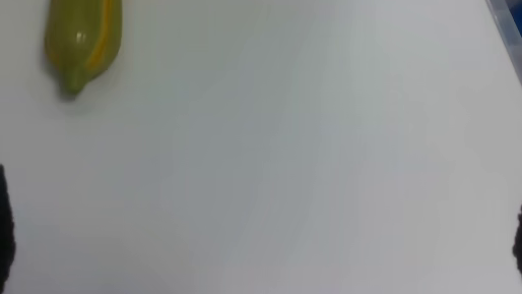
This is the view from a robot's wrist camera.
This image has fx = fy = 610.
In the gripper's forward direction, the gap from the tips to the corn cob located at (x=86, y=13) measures 29.5 centimetres.
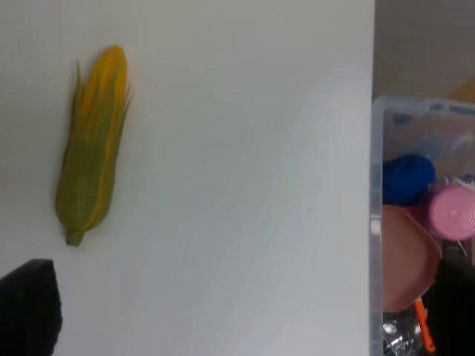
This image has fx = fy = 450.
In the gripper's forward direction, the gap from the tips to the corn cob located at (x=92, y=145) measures 30.3 centimetres.
